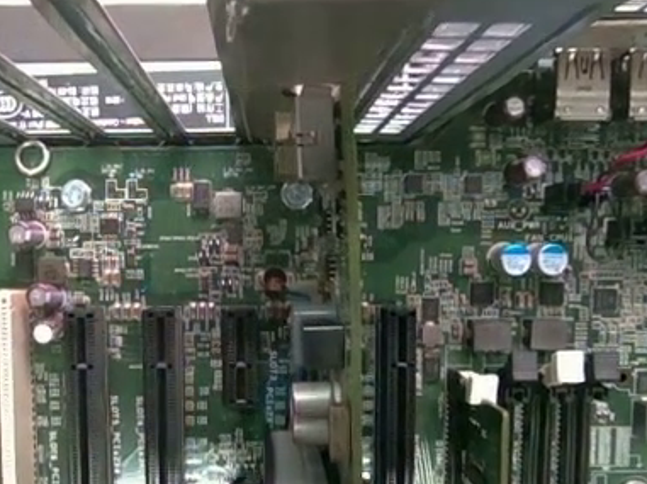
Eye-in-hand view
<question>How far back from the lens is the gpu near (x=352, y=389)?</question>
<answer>Approx. 121 millimetres</answer>
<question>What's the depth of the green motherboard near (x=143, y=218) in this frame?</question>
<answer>Approx. 174 millimetres</answer>
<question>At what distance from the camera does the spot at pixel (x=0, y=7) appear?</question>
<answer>Approx. 82 millimetres</answer>
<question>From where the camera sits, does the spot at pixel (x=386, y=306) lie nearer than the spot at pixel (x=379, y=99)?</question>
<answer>No</answer>
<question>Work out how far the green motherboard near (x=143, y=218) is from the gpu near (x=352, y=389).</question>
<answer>Approx. 82 millimetres</answer>
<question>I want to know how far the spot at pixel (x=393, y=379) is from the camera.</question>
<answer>Approx. 172 millimetres</answer>
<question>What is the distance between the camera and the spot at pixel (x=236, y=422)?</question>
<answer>Approx. 175 millimetres</answer>
